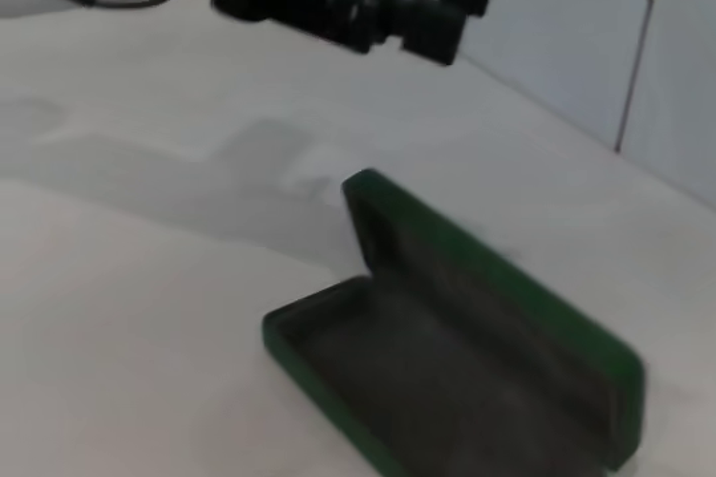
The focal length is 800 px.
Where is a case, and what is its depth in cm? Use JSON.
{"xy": [452, 380], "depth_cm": 33.5}
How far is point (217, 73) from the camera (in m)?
0.558
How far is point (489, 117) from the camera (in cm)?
54.6
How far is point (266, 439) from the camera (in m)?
0.316
